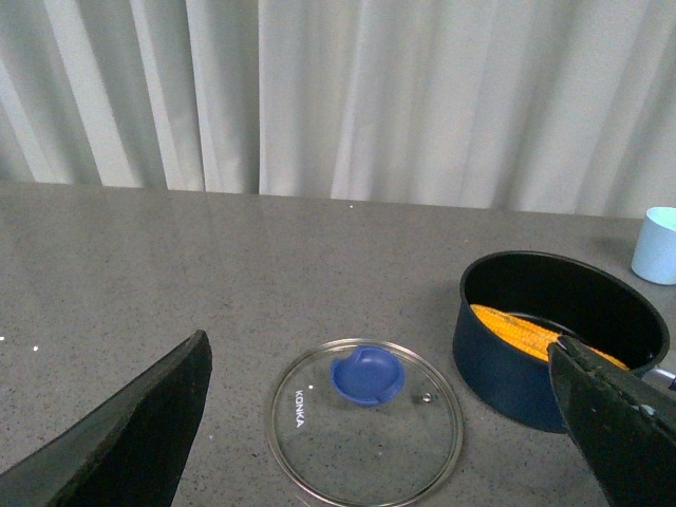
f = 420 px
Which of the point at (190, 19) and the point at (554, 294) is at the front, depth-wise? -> the point at (554, 294)
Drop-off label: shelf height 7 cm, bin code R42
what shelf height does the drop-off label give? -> The label gives a shelf height of 7 cm.
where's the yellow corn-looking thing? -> inside the dark blue pot
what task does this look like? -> probably covering the pot with the lid
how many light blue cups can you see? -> There is one light blue cup.
